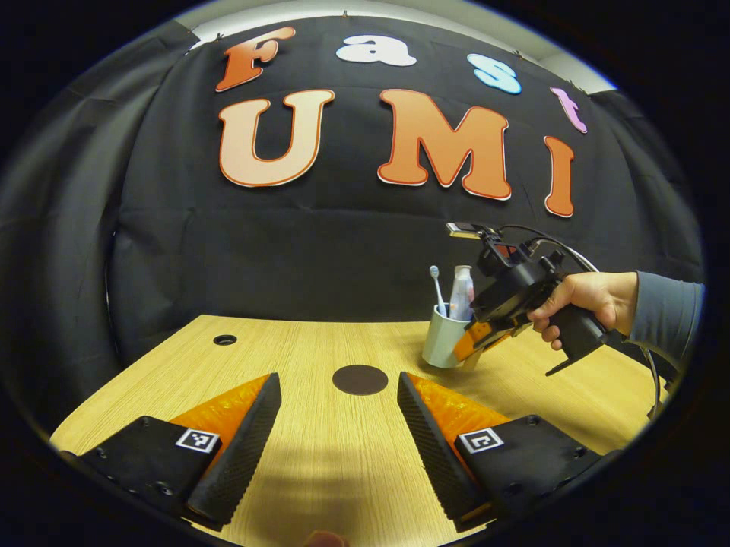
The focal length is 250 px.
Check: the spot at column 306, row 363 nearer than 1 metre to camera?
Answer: Yes
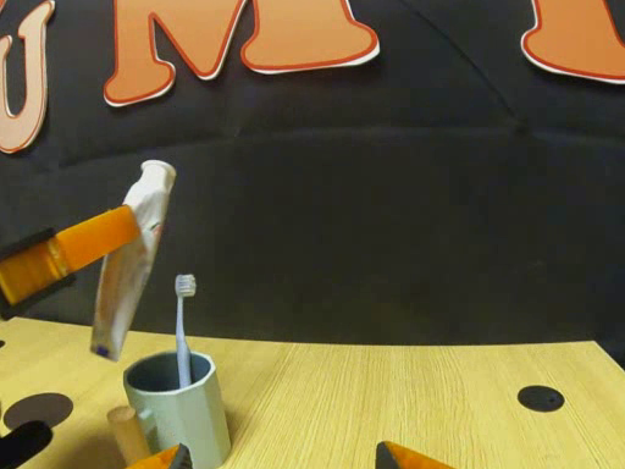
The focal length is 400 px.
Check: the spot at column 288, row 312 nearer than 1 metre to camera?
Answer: Yes
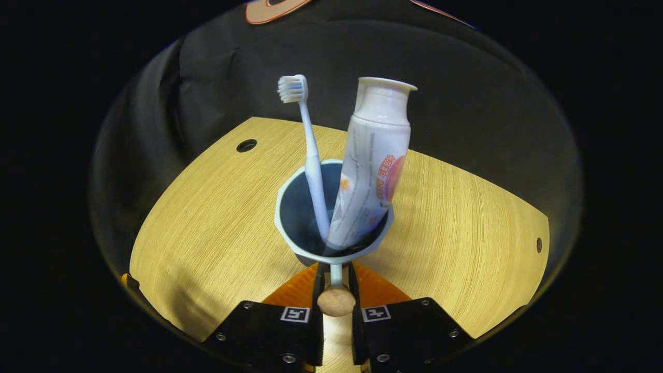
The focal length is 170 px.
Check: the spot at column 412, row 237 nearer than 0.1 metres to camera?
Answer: No
